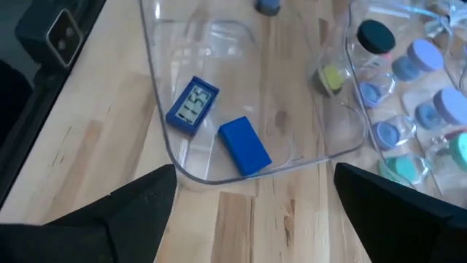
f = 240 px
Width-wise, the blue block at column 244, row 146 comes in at 37 millimeters.
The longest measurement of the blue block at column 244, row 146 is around 62 millimeters.
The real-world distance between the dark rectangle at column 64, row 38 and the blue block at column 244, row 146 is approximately 209 millimeters.
